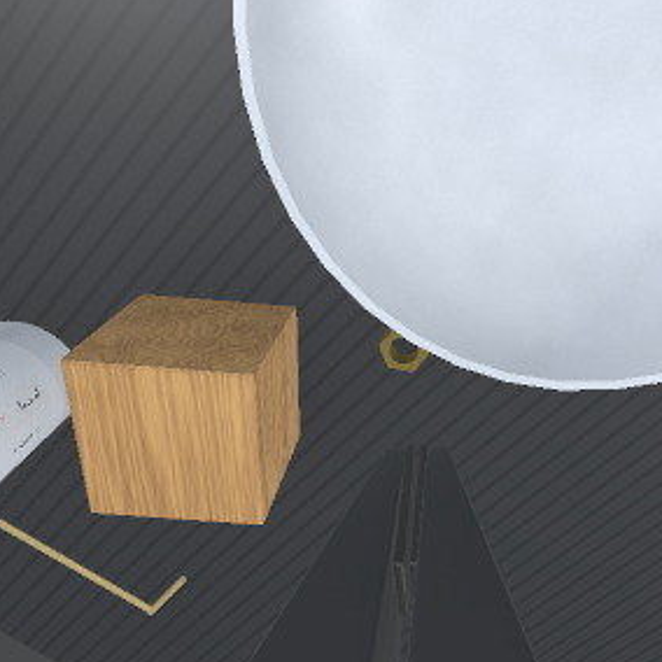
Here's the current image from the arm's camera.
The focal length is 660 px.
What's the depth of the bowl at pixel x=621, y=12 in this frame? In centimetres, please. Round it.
It's about 19 centimetres away.
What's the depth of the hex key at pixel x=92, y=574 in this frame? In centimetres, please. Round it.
It's about 32 centimetres away.
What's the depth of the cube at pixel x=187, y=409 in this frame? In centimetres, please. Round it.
It's about 21 centimetres away.
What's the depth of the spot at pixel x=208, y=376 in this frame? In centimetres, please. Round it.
It's about 20 centimetres away.
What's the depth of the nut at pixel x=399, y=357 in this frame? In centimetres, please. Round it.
It's about 25 centimetres away.
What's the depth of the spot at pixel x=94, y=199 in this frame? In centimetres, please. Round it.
It's about 25 centimetres away.
